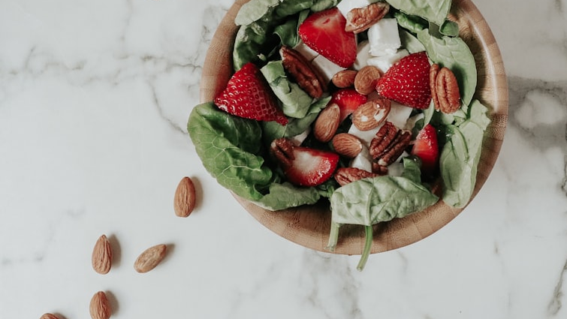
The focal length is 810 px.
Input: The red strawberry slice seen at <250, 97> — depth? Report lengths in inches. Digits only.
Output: 16.3
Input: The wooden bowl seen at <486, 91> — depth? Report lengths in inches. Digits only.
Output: 16.6
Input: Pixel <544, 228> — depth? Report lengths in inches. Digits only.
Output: 19.0
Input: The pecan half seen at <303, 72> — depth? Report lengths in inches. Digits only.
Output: 17.0
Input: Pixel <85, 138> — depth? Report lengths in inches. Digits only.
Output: 19.0
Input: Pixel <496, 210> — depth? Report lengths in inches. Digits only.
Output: 18.9
